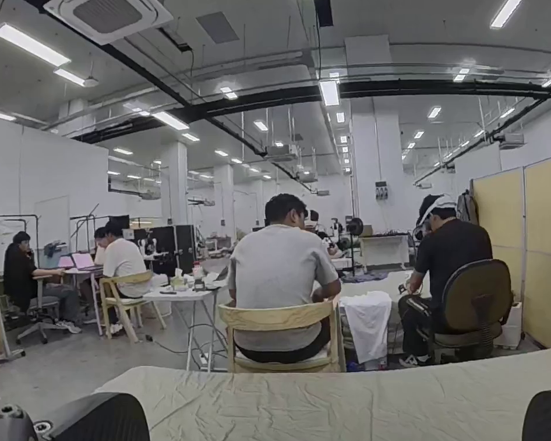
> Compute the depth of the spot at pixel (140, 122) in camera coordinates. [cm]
748.4
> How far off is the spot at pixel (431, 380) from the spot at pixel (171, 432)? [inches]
33.5
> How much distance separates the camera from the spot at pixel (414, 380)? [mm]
976
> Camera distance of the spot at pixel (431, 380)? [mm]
951
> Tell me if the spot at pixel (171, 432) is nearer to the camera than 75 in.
yes
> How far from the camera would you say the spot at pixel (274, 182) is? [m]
8.737
